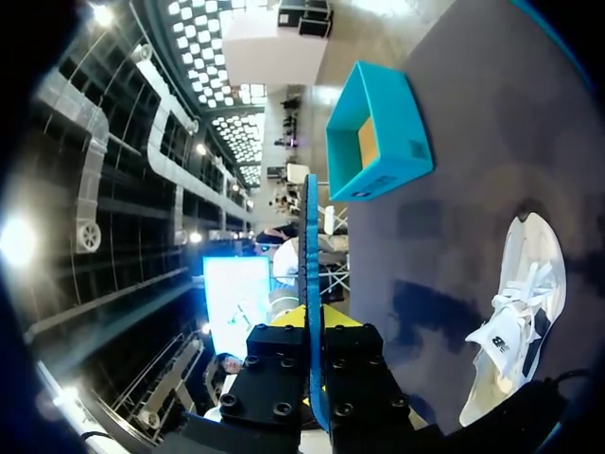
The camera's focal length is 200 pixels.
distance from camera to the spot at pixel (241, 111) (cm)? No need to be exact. Roughly 594 centimetres.
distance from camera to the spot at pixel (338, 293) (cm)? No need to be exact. Roughly 318 centimetres.
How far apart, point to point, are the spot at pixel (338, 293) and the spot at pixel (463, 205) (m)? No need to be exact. Roughly 3.08 metres.
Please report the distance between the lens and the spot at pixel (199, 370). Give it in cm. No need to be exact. Roughly 491 centimetres.
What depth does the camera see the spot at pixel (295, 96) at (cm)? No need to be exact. Roughly 566 centimetres.
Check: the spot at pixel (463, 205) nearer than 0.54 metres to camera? Yes.
